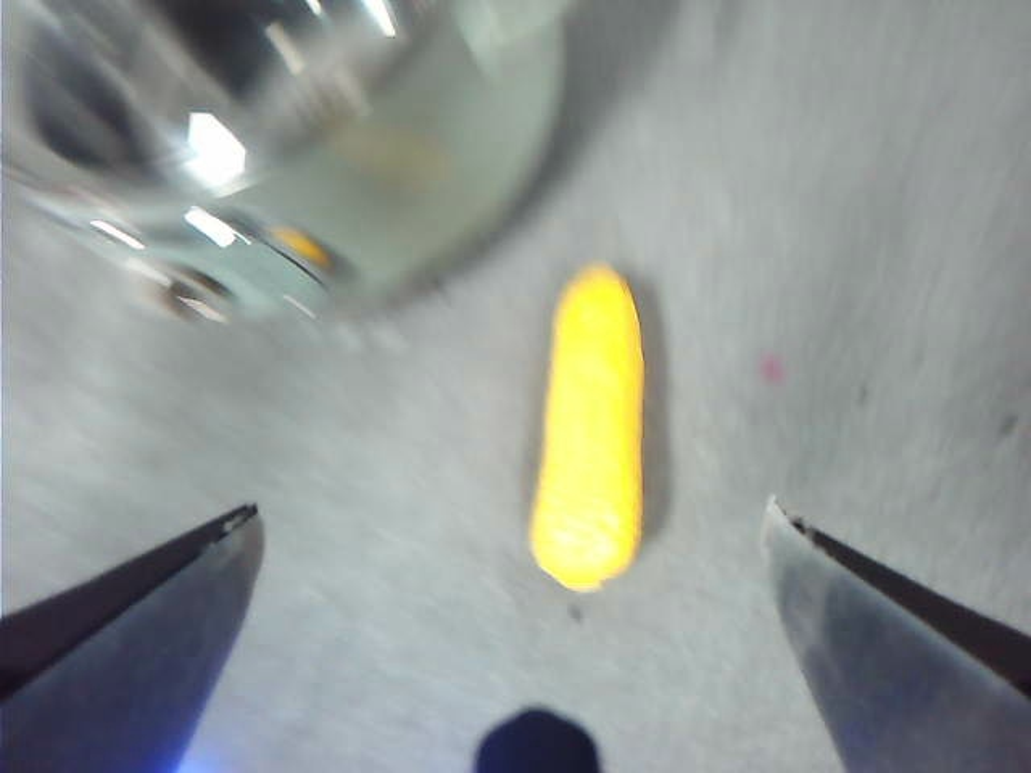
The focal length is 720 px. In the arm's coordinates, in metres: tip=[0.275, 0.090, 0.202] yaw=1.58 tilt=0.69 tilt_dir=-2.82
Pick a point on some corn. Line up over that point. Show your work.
Corn: at (592, 393)
Going straight down, the gripper lands at: (641, 581)
Error right in the picture: about -0.014 m
Error up in the picture: about 0.073 m
Picture right, in the arm's axes = (cos(yaw), sin(yaw)) = (cos(1.58), sin(1.58)) = (-0.009, 1.000)
Picture up, in the arm's axes = (-sin(yaw), cos(yaw)) = (-1.000, -0.009)
Move = error right * picture right + error up * picture up = -0.014 * (-0.009, 1.000) + 0.073 * (-1.000, -0.009) = (-0.073, -0.015) m
Goal = tip + move = (0.275, 0.090) + (-0.073, -0.015) = (0.202, 0.075) m
Length of the move = sqrt((-0.073)^2 + (-0.015)^2) = 0.075 m
Lined up before the move (within 0.02 m)? 0.075 >= 0.02, so no
